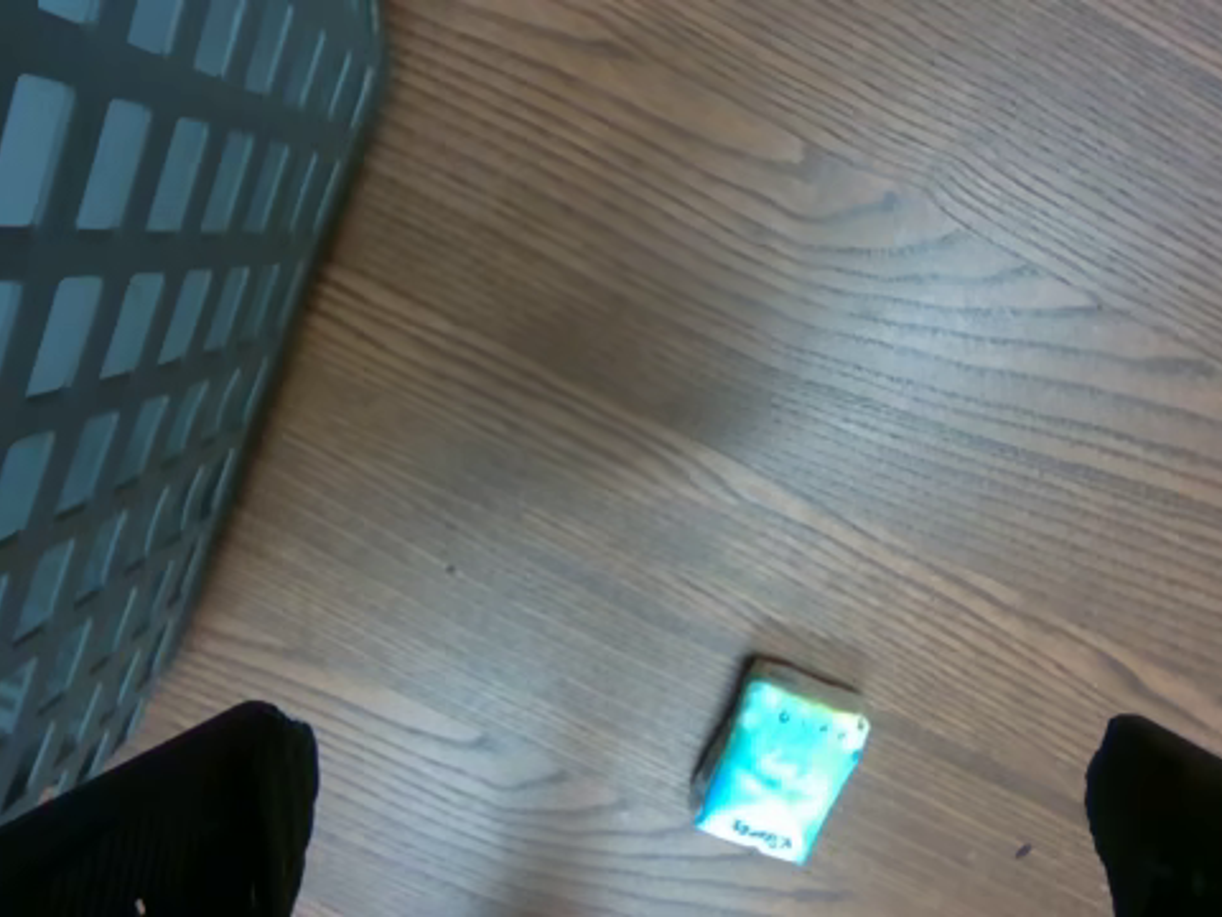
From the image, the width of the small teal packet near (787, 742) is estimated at 0.054 m.
